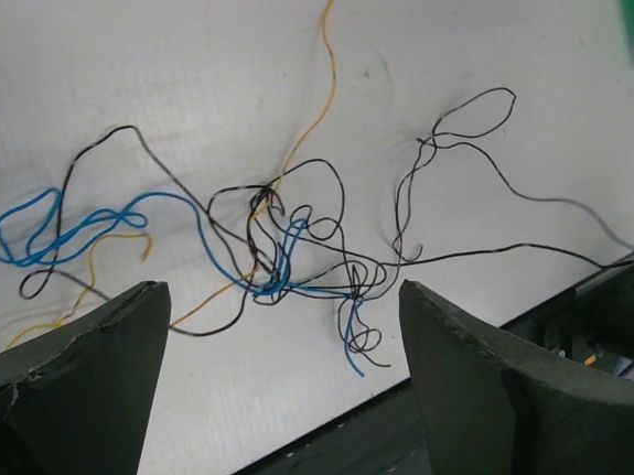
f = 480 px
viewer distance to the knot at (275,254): 29.1 cm
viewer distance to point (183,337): 27.1 cm
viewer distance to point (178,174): 25.0 cm
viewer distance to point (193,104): 24.6 cm
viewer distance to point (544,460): 6.8 cm
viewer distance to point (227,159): 26.3 cm
